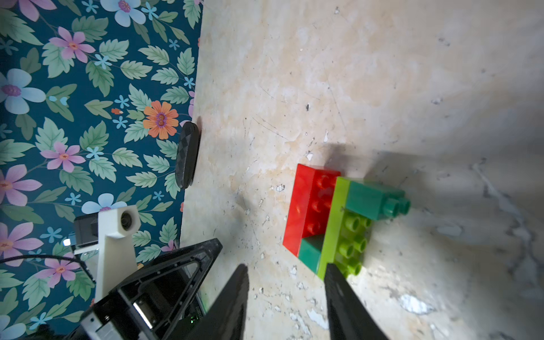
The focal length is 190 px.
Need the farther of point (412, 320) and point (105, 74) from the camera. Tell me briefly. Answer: That would be point (105, 74).
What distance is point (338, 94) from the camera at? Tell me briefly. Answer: The camera is 159 millimetres from point (338, 94).
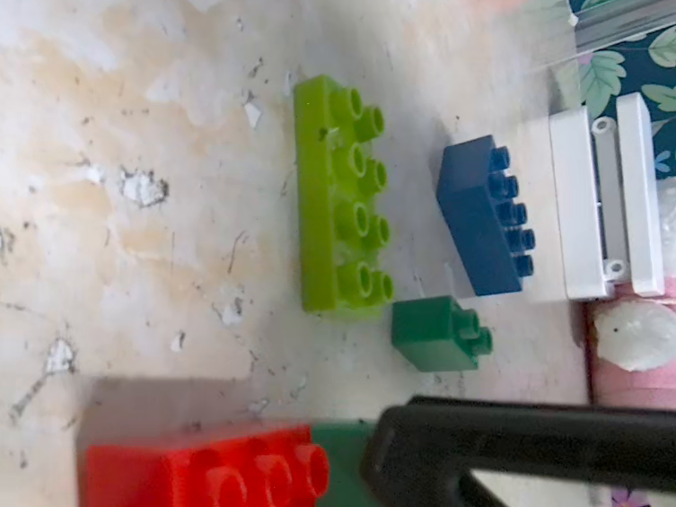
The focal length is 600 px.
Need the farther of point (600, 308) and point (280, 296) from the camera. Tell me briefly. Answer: That would be point (600, 308).
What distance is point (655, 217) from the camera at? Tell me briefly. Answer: The camera is 603 millimetres from point (655, 217).
